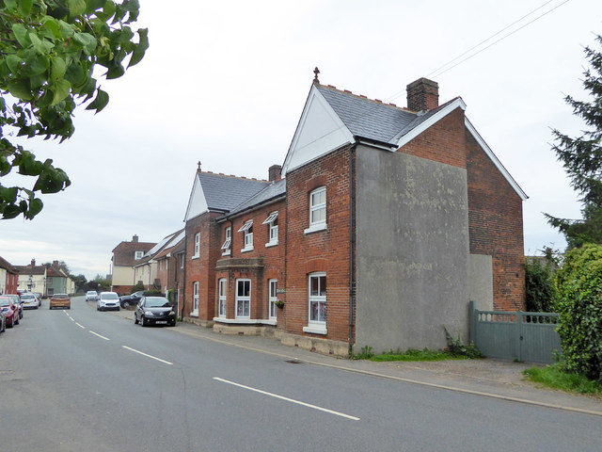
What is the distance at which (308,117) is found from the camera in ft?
58.0

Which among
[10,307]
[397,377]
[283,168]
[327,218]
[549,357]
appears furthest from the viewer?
[10,307]

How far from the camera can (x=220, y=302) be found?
24141mm

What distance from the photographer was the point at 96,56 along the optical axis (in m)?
2.79

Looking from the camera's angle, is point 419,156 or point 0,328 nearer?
point 419,156

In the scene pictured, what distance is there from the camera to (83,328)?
23.9 m

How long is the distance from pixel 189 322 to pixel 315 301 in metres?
14.9

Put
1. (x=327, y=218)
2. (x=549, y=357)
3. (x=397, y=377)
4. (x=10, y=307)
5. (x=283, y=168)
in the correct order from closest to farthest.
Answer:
1. (x=397, y=377)
2. (x=549, y=357)
3. (x=327, y=218)
4. (x=283, y=168)
5. (x=10, y=307)

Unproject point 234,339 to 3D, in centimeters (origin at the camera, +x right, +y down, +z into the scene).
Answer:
(-286, 489, 2019)

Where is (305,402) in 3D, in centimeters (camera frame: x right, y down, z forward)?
(7, 304, 807)

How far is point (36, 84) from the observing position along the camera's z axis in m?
2.16

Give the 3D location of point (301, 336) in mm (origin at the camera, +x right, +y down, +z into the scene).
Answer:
(17, 3948, 16719)

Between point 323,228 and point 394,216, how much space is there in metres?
2.42

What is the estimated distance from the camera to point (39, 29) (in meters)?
2.31

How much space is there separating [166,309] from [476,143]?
18.4 meters

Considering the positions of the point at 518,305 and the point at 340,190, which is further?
the point at 518,305

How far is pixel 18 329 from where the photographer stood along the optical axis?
77.6ft

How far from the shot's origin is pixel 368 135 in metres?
15.2

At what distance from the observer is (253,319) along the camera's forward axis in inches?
890

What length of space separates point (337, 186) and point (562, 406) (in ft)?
29.9

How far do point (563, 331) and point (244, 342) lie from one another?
40.0 feet

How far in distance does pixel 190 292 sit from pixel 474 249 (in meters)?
18.2

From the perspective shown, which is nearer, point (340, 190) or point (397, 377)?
point (397, 377)
